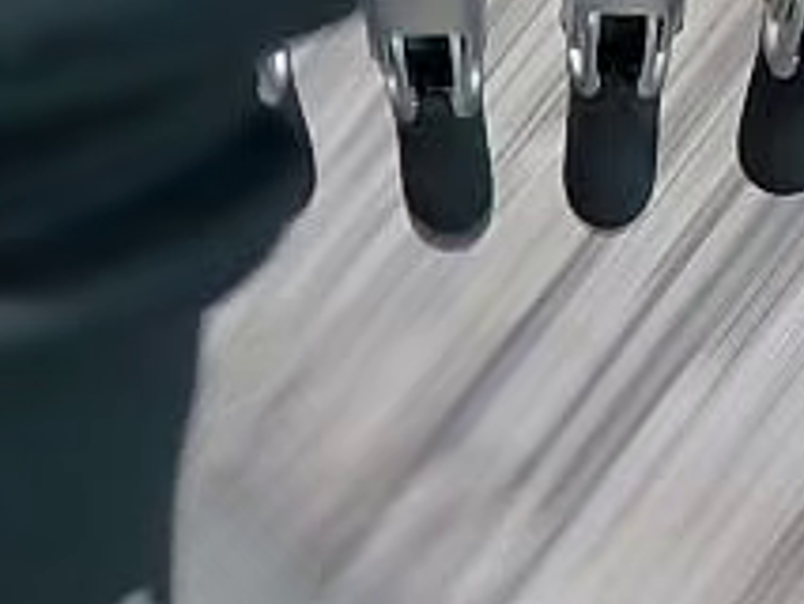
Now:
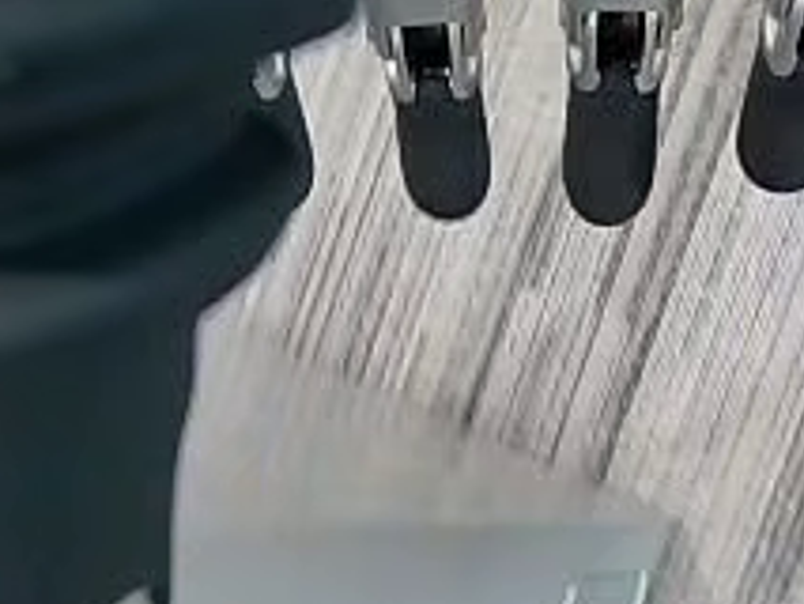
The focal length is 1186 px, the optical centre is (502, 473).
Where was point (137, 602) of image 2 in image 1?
on the gripper
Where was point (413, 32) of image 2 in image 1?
on the gripper
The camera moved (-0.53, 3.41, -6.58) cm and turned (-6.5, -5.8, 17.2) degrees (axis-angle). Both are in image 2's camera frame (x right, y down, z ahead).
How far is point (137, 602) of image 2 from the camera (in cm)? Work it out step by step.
Same point in image 1: it moves with the camera, so can't triangulate
Depth: about 7.1 cm
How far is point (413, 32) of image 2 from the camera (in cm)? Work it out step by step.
Same point in image 1: it moves with the camera, so can't triangulate
Depth: about 15.5 cm
